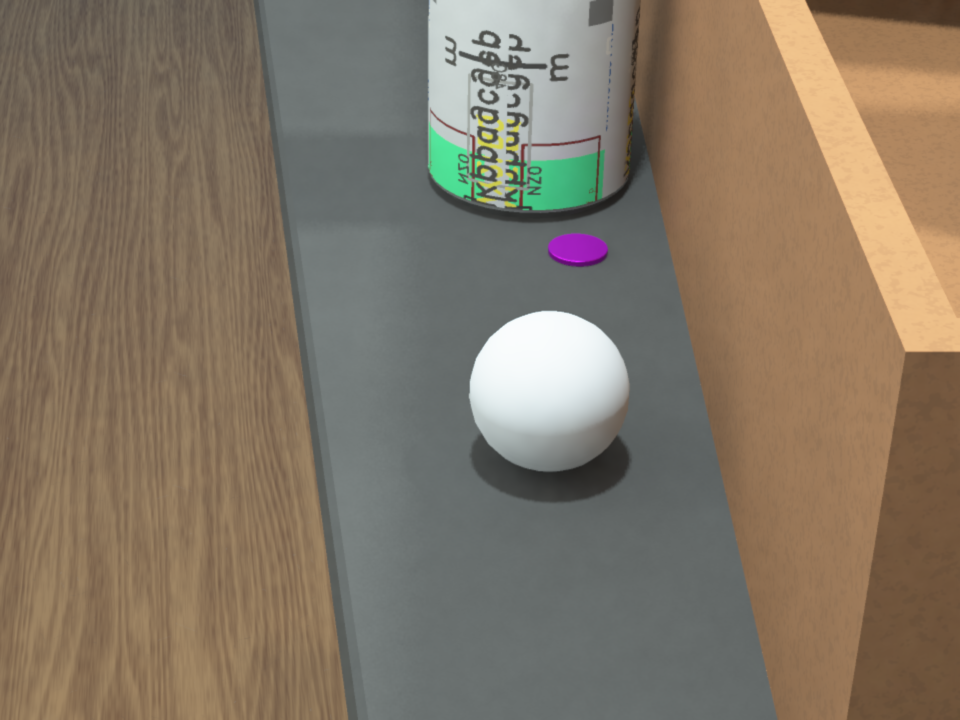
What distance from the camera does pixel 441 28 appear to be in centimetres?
56.7

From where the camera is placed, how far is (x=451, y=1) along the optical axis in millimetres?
558

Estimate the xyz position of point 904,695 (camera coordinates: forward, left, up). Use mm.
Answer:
(323, -74, -59)

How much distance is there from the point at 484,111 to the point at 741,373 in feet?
0.54

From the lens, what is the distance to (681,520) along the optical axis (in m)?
0.45

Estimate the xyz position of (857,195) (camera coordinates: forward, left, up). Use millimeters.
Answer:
(333, -68, 30)

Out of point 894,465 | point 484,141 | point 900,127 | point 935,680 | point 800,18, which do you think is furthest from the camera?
point 900,127

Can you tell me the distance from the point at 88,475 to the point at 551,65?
156.7 cm

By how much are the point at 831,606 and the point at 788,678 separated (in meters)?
0.04

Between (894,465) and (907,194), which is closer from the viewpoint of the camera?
(894,465)

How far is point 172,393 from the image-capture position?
218.6cm

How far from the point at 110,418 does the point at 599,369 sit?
175.3cm

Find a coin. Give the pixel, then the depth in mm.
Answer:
[577,250], 564 mm

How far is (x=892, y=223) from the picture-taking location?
323 millimetres

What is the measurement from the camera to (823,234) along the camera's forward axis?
34.7 centimetres

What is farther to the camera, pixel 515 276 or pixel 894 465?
pixel 515 276

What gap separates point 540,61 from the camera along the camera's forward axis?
55.4 cm

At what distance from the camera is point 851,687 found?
0.32 m
